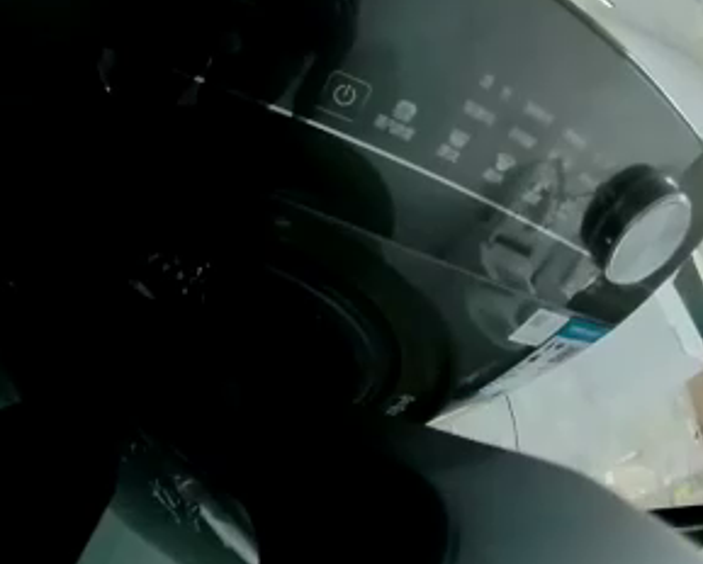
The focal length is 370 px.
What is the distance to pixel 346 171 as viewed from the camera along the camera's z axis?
174 mm

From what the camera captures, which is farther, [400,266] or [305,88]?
[400,266]

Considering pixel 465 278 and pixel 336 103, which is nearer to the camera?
pixel 336 103

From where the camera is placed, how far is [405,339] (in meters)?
0.28

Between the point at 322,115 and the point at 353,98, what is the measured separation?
0.01 meters

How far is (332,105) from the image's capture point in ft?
0.49

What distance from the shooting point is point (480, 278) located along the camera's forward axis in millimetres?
235

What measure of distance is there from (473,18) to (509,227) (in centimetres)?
10.8

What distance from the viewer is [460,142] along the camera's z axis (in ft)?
0.55

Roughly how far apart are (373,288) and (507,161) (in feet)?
0.35

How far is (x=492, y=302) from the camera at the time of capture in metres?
0.26

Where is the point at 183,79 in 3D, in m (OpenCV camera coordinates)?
(-0.066, -0.088, 0.132)

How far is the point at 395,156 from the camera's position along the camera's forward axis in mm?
170

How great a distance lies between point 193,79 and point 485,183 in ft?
0.47

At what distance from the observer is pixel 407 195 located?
186 millimetres

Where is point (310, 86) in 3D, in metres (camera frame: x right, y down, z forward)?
(-0.012, -0.079, 0.141)

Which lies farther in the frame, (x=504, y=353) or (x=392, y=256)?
(x=504, y=353)

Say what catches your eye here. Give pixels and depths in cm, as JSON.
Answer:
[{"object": "black front-loading washing machine", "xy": [212, 15], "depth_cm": 11.4}]
